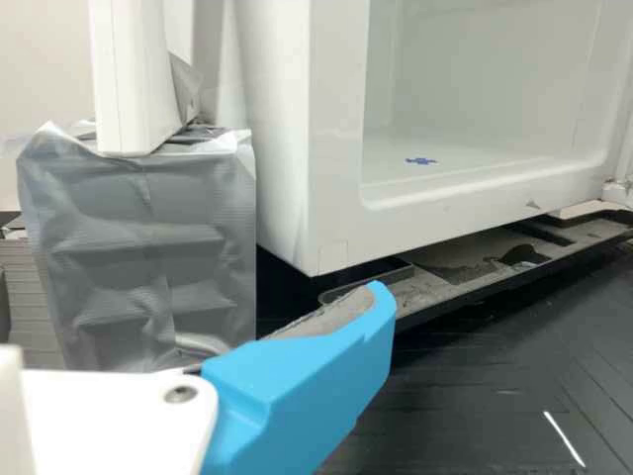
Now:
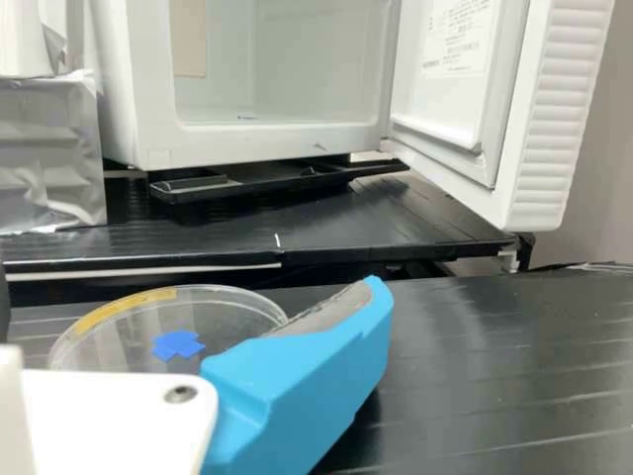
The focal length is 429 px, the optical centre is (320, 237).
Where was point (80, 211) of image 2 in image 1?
[219, 344]
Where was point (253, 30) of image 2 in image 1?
[398, 31]
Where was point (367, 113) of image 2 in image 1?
[590, 148]
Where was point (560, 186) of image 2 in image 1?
out of view
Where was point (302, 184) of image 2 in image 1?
[527, 278]
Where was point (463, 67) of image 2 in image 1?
out of view
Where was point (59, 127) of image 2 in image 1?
[198, 225]
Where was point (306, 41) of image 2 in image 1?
[481, 43]
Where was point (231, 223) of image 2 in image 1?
[446, 364]
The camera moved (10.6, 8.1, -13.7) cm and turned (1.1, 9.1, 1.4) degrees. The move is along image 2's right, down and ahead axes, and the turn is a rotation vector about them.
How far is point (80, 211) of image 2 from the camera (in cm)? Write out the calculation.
Match in image 1: (219, 344)
Lens distortion: small
Without the rotation = (219, 344) rotated by (-1.1, -9.1, -1.4) degrees = (146, 362)
Disparity in y = 362 - 211 = 151 px
Pixels from centre = 362 - 237 = 125 px
Depth = (focal length · move down - pixels from centre · move ahead) / disparity = (429 · 8.1 - 125 · (-13.7)) / 151 = (3474.9 - (-1712.5)) / 151 = 5187.4 / 151 = 34.4 cm
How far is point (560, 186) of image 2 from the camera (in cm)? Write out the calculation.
Match in image 1: out of view, so can't triangulate
Depth by eye ≈ 24.3 cm
